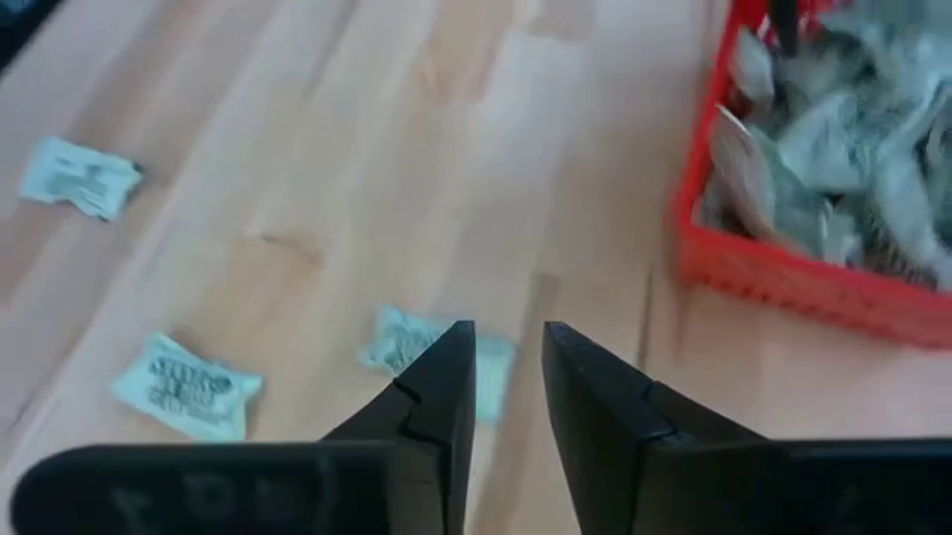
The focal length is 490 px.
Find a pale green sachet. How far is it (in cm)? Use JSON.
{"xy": [183, 388], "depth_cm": 17.9}
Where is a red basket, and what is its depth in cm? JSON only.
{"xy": [857, 299], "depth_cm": 14.0}
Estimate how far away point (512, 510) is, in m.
0.16
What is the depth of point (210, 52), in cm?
26.3
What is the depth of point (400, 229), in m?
0.21
